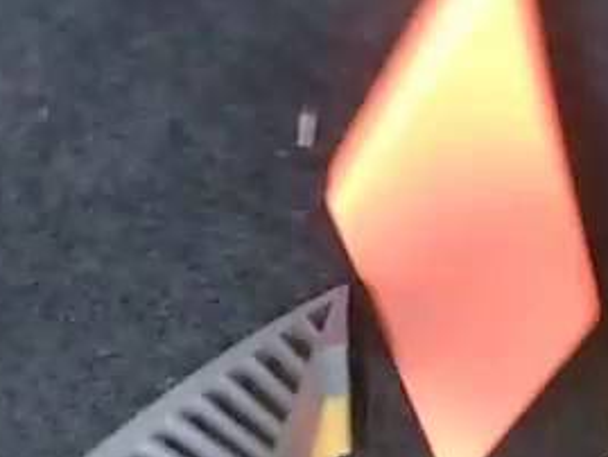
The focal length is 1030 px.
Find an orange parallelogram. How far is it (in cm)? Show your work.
Position in the image: (459, 202)
Endpoints: (335, 226), (572, 178)
Apparent size = sqrt((572 - 335)^2 + (226 - 178)^2) = 242 px
True size ≈ 2.6 cm
Distance from the camera = focal length * true size / apparent size = 1030 * 2.6 / 242 = 11.1 cm
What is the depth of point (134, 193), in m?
0.118
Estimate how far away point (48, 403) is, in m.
0.136
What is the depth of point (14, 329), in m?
0.129
